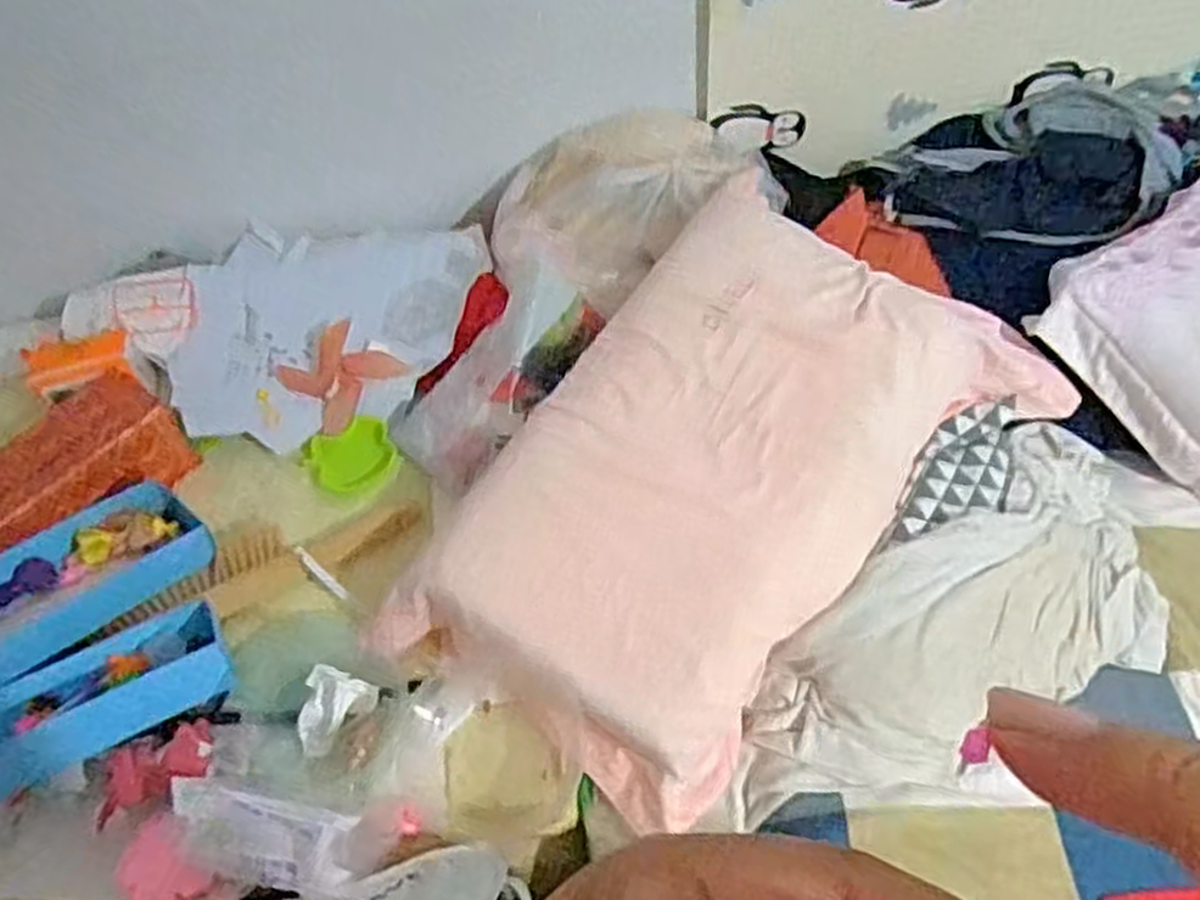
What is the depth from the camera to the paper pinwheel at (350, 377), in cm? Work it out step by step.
Edge pixels: (319, 431), (401, 360)
True span parallel to the image plane ≈ 13.1 cm
Apparent span = √((401 − 319)² + (431 − 360)²) = 108 px
Focal length ≈ 940 px
Depth = focal length × true span ÷ apparent span = 940 × 13.1 ÷ 108 = 114.0 cm
